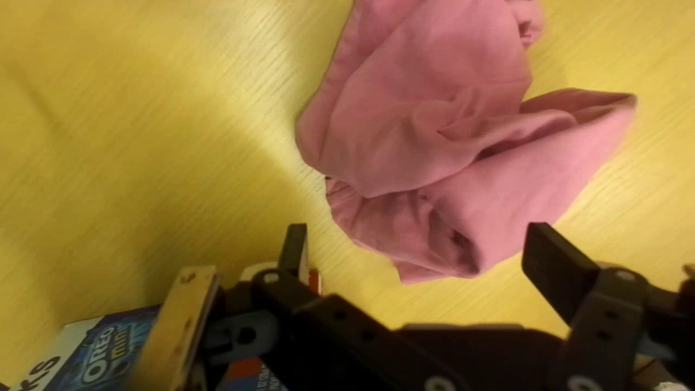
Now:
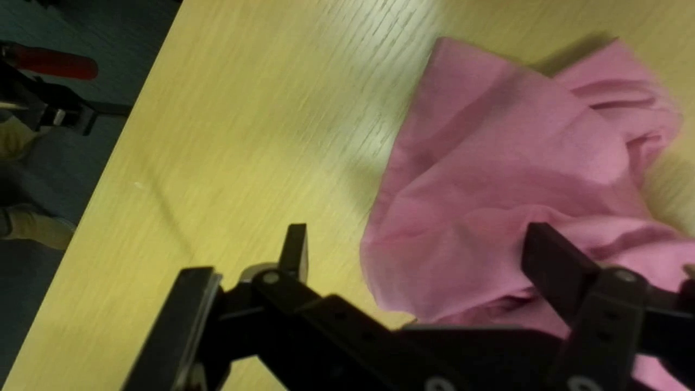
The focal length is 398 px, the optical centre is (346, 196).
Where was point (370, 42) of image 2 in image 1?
out of view
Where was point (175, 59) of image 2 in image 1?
out of view
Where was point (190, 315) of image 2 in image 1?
on the gripper
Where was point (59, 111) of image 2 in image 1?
out of view
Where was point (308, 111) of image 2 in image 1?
out of view
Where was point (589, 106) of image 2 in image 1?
out of view
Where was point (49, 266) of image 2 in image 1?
out of view
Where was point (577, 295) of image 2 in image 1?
on the gripper
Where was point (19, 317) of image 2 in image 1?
out of view
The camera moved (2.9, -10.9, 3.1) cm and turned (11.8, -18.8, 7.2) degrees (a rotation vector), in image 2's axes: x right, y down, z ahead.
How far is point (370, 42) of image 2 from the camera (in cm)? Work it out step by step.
In image 1: out of view, so can't triangulate
Depth ≈ 24.3 cm
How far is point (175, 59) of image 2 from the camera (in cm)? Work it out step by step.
In image 1: out of view, so can't triangulate
Depth ≈ 27.4 cm
